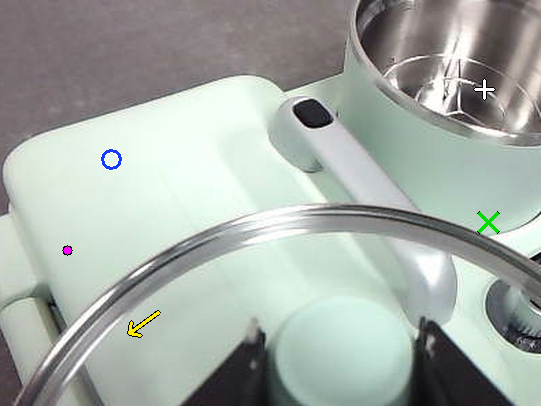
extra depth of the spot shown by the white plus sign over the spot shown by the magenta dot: 3.9 inches
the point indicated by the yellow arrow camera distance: 11.1 inches
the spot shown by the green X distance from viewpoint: 13.8 inches
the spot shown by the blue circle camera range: 13.5 inches
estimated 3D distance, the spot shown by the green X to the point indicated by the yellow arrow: 8.1 inches
